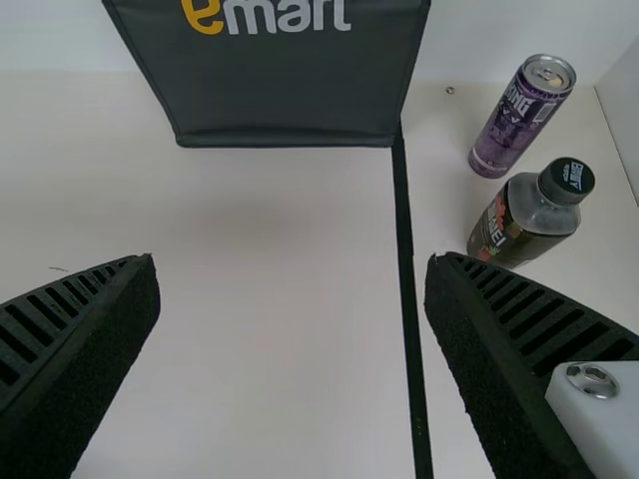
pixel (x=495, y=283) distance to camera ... 95mm
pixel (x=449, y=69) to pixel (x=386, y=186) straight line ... 222mm
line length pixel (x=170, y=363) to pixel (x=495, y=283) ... 395mm
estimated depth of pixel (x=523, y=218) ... 358mm
